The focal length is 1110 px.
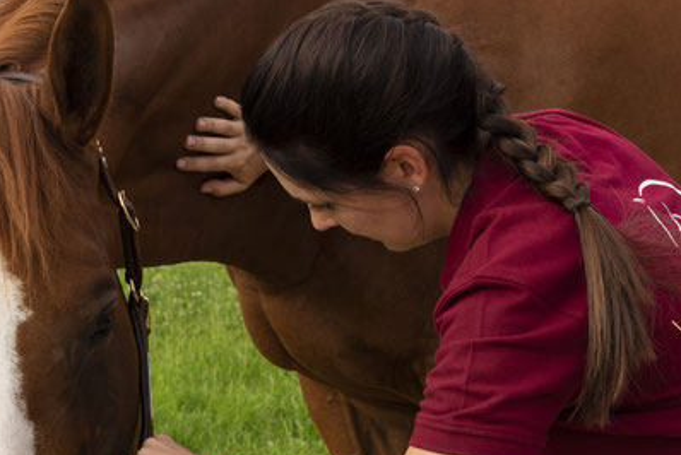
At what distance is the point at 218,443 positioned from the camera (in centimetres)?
533

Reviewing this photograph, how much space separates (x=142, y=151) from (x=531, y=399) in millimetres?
1192

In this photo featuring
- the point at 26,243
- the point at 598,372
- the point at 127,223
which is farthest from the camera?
the point at 127,223

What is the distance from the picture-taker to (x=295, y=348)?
280 cm

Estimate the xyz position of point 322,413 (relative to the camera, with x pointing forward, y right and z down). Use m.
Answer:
(3.20, -0.05, 0.53)

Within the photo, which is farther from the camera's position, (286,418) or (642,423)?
(286,418)

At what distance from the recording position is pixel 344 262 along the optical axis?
2599 mm

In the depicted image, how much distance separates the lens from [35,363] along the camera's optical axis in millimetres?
1721

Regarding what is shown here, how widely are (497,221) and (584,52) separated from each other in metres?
1.31

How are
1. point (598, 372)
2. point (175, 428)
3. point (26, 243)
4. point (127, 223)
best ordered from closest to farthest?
point (598, 372), point (26, 243), point (127, 223), point (175, 428)

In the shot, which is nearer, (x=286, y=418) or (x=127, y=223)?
(x=127, y=223)

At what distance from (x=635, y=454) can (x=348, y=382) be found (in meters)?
1.24

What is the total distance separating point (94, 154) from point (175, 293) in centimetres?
606

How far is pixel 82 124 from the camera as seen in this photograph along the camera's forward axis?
6.35 feet

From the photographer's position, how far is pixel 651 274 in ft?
5.19

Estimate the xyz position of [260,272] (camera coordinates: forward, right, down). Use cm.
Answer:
(264, -19, 11)

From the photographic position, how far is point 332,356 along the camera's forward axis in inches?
108

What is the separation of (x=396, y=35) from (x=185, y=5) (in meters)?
0.97

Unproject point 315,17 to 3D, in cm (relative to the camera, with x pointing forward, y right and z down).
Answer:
(163, -4, -31)

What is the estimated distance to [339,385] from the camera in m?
2.87

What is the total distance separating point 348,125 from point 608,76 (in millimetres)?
1399

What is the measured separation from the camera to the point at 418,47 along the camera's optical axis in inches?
61.6
